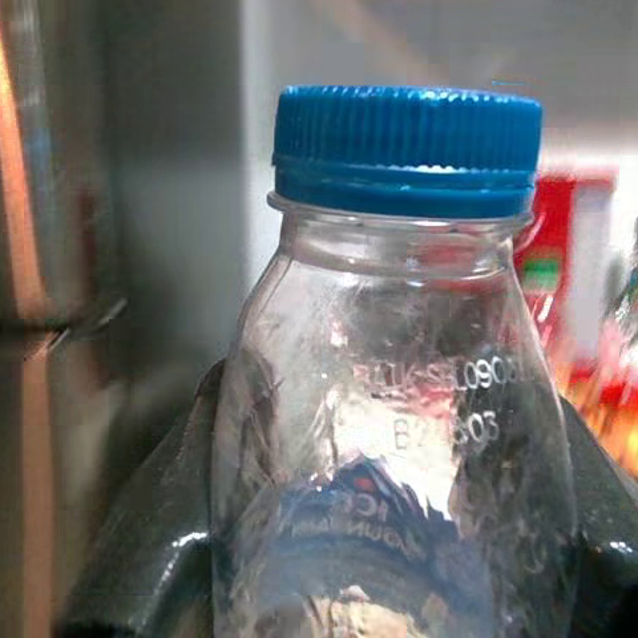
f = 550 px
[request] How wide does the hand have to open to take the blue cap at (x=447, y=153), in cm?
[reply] about 1.4 cm
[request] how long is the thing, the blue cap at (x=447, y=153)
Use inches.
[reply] about 1.2 in
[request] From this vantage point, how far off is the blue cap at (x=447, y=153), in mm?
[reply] about 60 mm
